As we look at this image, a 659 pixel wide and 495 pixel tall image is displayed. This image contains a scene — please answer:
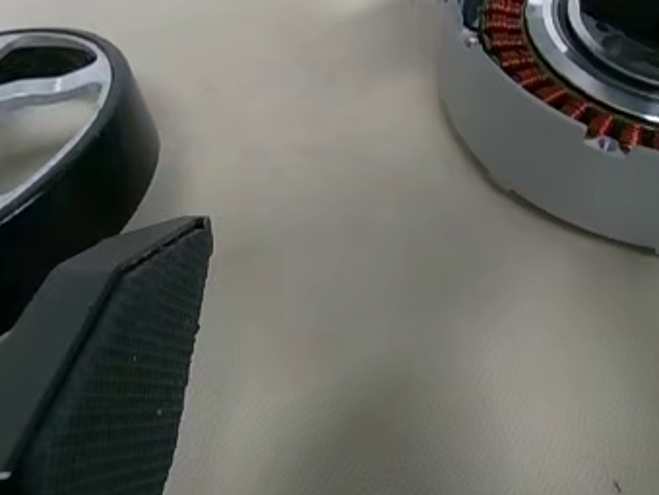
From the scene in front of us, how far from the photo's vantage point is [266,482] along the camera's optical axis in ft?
0.396

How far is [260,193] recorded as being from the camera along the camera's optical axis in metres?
0.161

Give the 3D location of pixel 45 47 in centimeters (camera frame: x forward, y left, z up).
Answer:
(16.0, 5.8, 4.1)

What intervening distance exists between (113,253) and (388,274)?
0.071 m

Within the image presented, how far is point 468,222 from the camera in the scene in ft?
0.507

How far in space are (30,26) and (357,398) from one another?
0.437ft

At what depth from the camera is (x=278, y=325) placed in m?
0.139

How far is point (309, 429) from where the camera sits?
0.411 ft

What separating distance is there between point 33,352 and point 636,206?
0.107m

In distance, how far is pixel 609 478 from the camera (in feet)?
0.392

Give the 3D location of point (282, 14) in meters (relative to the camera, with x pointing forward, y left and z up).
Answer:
(0.197, 0.012, 0.060)

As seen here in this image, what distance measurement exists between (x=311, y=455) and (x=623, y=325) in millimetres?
61

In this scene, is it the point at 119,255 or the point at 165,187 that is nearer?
the point at 119,255

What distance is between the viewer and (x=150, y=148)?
0.152 meters

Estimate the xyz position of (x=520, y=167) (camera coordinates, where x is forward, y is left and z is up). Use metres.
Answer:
(0.147, -0.037, 0.015)

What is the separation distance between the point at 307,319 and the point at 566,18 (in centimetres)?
8.1

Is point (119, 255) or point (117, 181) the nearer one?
point (119, 255)

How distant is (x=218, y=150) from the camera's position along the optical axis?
0.169 metres

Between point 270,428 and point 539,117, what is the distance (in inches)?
2.79

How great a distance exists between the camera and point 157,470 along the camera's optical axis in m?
0.085
